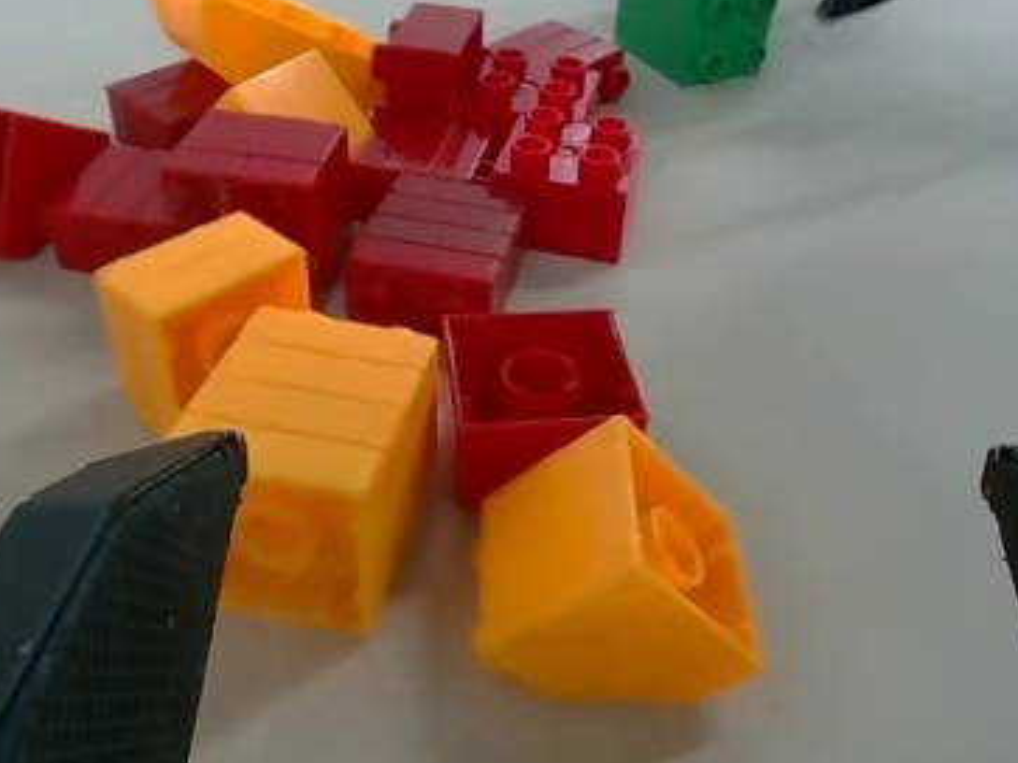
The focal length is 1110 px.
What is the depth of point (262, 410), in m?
0.161
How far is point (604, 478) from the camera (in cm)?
15.3
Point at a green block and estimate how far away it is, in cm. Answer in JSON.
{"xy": [696, 4], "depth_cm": 30.8}
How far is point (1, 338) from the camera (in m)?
0.215
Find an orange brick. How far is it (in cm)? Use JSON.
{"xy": [615, 601], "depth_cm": 14.3}
